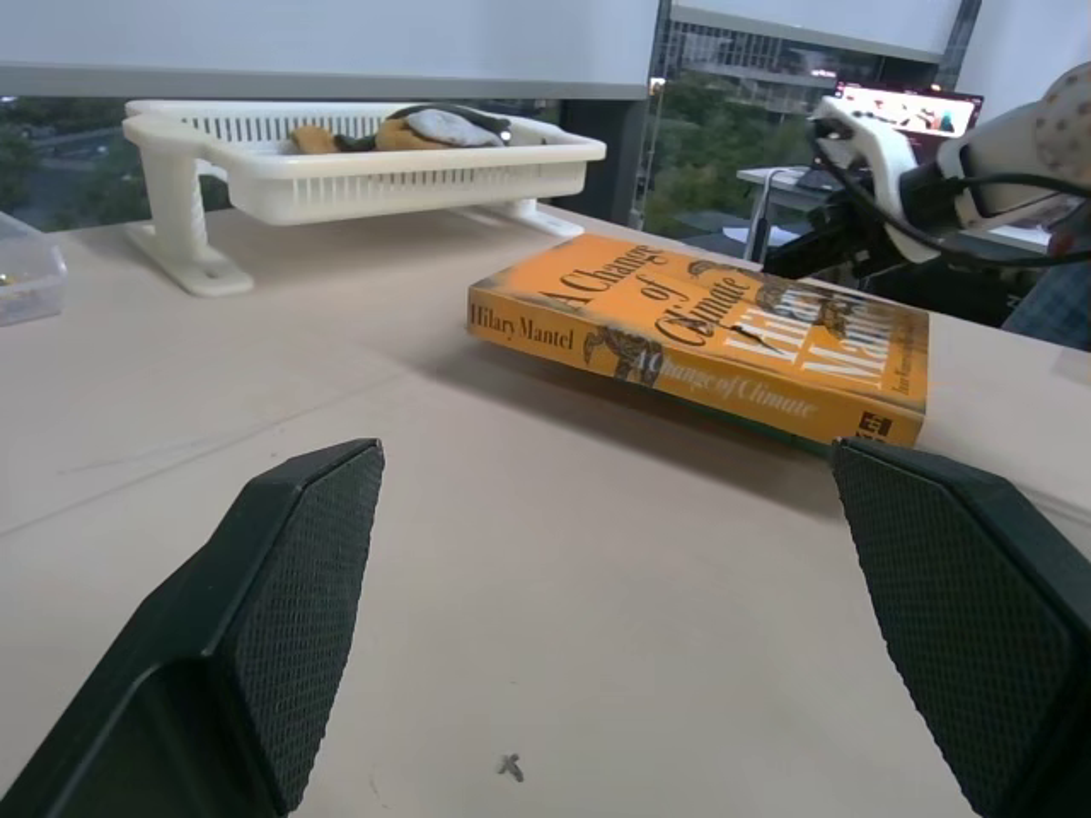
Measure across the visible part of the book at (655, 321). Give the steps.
Physical size ~ 23.8 cm
Edge pixels: (485, 279), (927, 390)
Size in the image = sqrt((927 - 485)**2 + (390 - 279)**2) = 456 px
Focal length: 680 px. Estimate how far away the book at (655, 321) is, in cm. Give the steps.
Depth = focal length * physical size / size in the image = 680 * 23.8 / 456 = 35.5 cm
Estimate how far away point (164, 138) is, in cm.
48.4
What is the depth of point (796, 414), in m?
0.320
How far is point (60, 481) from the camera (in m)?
0.287
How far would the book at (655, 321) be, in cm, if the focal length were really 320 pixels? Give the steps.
Depth = focal length * physical size / size in the image = 320 * 23.8 / 456 = 16.7 cm
